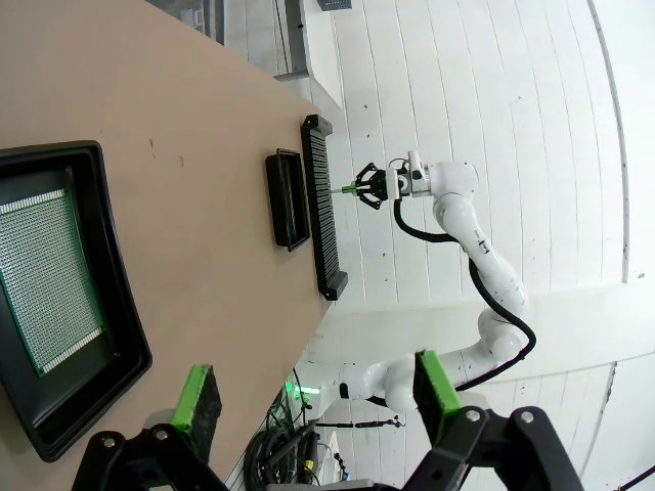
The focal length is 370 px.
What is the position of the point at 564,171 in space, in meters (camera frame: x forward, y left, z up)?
(1.798, -1.381, 0.453)

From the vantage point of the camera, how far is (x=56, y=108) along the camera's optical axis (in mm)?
214

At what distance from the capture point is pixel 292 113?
811 mm

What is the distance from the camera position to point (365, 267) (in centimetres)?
213.5

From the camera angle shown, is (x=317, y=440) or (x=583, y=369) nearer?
(x=317, y=440)

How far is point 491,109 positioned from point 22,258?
2.139 meters

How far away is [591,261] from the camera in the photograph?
1841mm

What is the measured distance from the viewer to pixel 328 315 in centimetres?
221.6

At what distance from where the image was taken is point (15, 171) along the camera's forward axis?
0.584 ft

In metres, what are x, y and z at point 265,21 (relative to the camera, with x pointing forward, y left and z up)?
(2.007, 0.377, 1.434)

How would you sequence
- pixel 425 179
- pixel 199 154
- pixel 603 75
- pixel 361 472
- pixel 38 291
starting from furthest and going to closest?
pixel 361 472, pixel 603 75, pixel 425 179, pixel 199 154, pixel 38 291

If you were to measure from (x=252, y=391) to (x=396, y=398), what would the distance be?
60.2 centimetres

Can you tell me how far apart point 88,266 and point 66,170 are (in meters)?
0.078

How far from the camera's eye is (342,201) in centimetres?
210.0

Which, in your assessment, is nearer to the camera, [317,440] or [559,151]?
[317,440]

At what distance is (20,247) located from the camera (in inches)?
7.37

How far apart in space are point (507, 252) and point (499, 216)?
20.9cm

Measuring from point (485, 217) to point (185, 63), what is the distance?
1.871m

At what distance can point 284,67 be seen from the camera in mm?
2042

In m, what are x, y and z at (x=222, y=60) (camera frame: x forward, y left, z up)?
(0.487, 0.153, 0.280)

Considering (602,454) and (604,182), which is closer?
(604,182)

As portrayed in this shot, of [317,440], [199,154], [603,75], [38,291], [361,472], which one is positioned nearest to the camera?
[38,291]

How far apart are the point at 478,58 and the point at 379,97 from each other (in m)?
0.633
